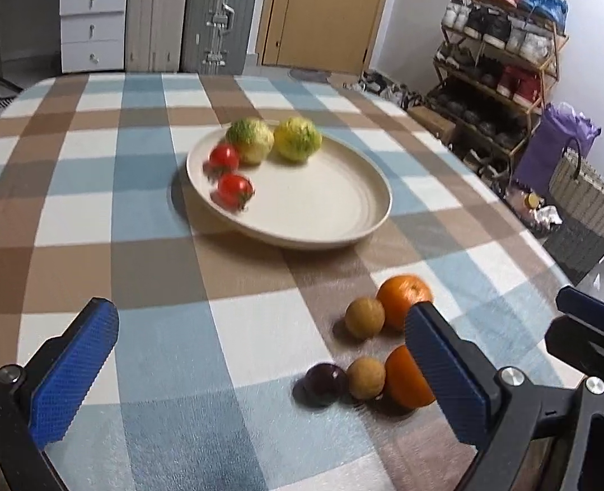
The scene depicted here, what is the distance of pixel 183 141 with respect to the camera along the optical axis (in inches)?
14.38

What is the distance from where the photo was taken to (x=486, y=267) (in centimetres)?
32.9

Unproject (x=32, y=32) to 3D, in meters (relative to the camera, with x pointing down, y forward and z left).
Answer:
(-1.250, 1.291, 1.609)

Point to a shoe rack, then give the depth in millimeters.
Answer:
(499,69), 1358 millimeters

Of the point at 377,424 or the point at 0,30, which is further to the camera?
the point at 0,30

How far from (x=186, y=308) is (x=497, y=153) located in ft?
5.611

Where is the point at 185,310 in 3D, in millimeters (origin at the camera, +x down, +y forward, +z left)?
(44, 217, 76)

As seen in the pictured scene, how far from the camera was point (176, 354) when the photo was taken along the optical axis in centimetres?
19.3

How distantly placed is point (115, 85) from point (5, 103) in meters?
1.403

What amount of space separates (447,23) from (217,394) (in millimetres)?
1928

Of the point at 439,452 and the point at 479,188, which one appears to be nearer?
the point at 439,452

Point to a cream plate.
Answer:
[314, 209]

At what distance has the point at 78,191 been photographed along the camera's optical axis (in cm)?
26.5

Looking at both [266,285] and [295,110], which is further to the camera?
[295,110]

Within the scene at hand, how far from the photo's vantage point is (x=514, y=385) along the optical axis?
6.7 centimetres

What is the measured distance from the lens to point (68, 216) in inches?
9.48

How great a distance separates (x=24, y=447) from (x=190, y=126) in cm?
41.2

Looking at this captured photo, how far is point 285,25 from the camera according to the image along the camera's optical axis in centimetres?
203.3

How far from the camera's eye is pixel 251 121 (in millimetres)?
330

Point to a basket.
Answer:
(589, 198)
